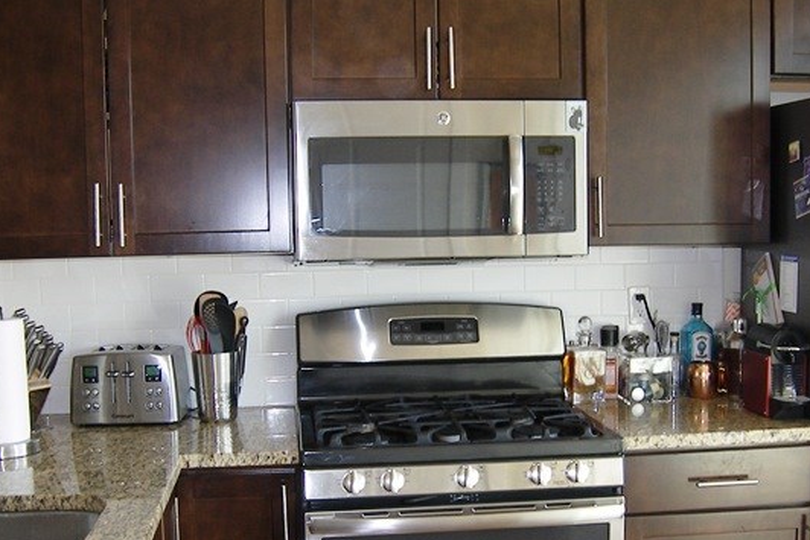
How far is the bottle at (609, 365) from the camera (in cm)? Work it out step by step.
Edges: (609, 323), (611, 396)
Real size ≈ 21.4 cm
Apparent size = √((611 − 609)² + (396 − 323)²) = 73 px
Focal length ≈ 1080 px
Depth = focal length × real size / apparent size = 1080 × 21.4 / 73 = 316.6 cm
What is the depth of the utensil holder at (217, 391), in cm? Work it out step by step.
Edges: (213, 353), (219, 422)
Real size ≈ 18.9 cm
Apparent size = √((219 − 213)² + (422 − 353)²) = 69 px
Depth = focal length × real size / apparent size = 1080 × 18.9 / 69 = 295.8 cm
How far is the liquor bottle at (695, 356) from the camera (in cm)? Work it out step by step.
Edges: (697, 301), (697, 398)
Real size ≈ 29.2 cm
Apparent size = 398 − 301 = 97 px
Depth = focal length × real size / apparent size = 1080 × 29.2 / 97 = 325.1 cm
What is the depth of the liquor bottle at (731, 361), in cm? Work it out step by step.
Edges: (734, 316), (727, 394)
Real size ≈ 23.3 cm
Apparent size = √((734 − 727)² + (394 − 316)²) = 78 px
Depth = focal length × real size / apparent size = 1080 × 23.3 / 78 = 322.6 cm
